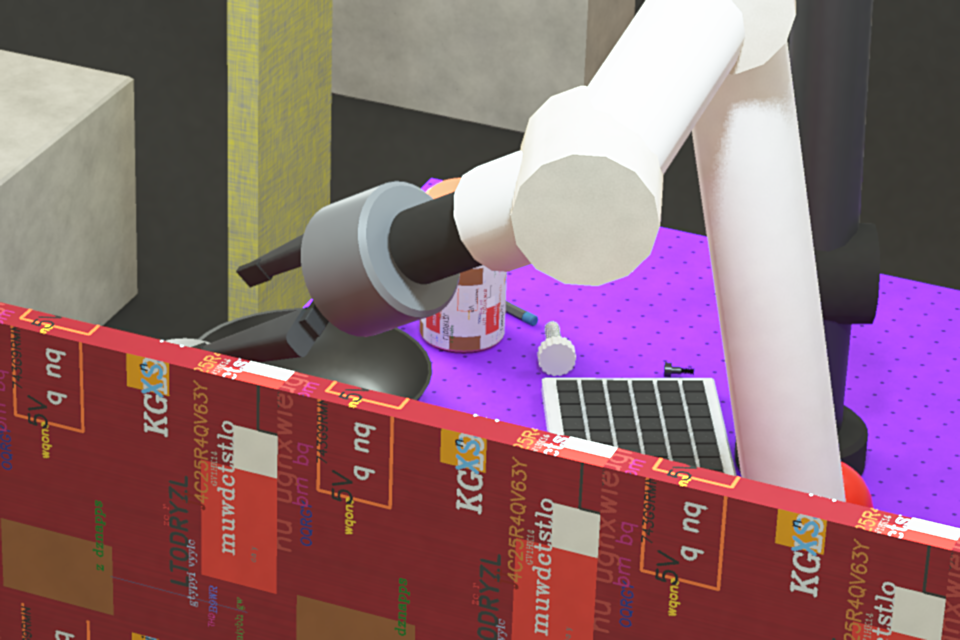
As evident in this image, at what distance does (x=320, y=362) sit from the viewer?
2542mm

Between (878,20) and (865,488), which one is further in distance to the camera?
(878,20)

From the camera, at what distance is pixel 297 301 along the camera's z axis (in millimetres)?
4128

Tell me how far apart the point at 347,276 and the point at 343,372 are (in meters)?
0.754

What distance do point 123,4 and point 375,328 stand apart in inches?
130.35

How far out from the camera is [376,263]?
1.777m

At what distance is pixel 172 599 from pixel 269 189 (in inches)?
86.48

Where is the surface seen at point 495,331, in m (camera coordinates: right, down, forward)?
(0.012, 0.009, 2.582)

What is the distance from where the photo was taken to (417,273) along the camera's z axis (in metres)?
1.781

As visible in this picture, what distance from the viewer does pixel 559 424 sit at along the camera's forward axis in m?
2.465

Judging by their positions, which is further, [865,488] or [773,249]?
[865,488]

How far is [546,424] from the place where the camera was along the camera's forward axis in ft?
8.161

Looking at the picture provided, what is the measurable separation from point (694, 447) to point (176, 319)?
183.4 cm

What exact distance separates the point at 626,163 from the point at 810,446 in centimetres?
29.8

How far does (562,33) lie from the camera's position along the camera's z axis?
4604 millimetres

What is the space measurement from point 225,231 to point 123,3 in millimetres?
767

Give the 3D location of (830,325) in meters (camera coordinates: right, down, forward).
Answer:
(0.247, 0.004, 2.368)

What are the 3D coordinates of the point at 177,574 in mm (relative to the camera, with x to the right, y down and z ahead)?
(-161, 136, 1788)

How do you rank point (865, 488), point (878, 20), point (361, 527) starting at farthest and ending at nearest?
point (878, 20) > point (865, 488) > point (361, 527)

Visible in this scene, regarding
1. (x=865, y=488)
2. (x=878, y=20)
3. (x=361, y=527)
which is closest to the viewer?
(x=361, y=527)

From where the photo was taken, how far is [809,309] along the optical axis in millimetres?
1862

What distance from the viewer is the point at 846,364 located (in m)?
2.403
